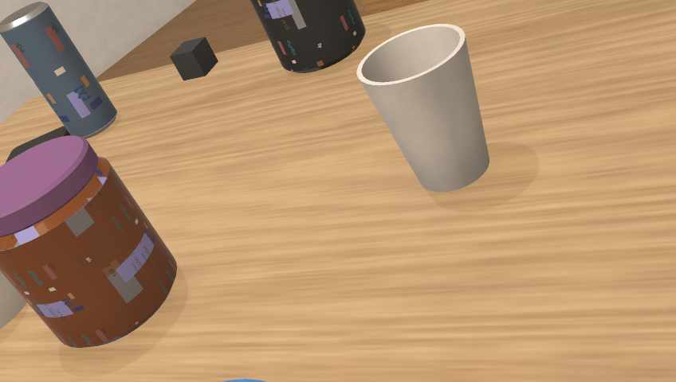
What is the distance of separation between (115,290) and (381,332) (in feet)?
0.552

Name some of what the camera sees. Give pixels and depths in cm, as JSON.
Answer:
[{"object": "jar", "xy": [80, 243], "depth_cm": 43.0}, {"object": "cup", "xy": [430, 104], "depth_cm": 41.5}]

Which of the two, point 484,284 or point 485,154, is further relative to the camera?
point 485,154

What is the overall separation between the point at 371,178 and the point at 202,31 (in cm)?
364.4

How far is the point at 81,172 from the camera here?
432 mm

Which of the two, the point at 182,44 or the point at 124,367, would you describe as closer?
the point at 124,367

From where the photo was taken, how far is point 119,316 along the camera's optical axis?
456 mm

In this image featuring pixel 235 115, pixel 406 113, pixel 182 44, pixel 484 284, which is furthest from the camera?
pixel 182 44

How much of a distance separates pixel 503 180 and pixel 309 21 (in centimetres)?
27.5

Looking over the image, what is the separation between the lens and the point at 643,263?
352 mm

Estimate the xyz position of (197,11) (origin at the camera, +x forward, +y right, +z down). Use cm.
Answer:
(431.3, -80.5, -102.8)

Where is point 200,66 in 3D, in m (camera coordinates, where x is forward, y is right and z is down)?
(0.779, -0.142, -0.129)

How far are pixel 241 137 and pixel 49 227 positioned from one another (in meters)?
0.237

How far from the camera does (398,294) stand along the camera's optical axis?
401 mm

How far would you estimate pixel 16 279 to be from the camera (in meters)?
0.439

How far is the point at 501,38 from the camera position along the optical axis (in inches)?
23.22

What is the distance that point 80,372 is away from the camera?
457mm

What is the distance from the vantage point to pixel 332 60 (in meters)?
0.670
